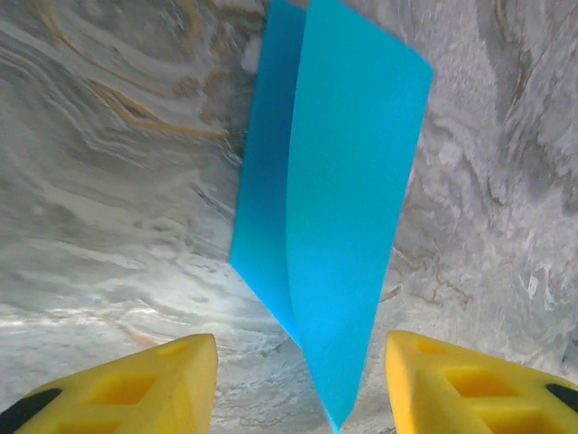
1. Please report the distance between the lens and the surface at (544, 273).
Approximately 368 mm
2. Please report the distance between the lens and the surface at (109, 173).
Approximately 108 mm
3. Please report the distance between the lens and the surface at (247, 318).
Approximately 155 mm
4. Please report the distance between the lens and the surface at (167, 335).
Approximately 135 mm
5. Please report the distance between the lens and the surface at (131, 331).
Approximately 126 mm
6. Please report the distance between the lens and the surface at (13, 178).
Approximately 95 mm
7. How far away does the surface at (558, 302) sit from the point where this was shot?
Approximately 427 mm
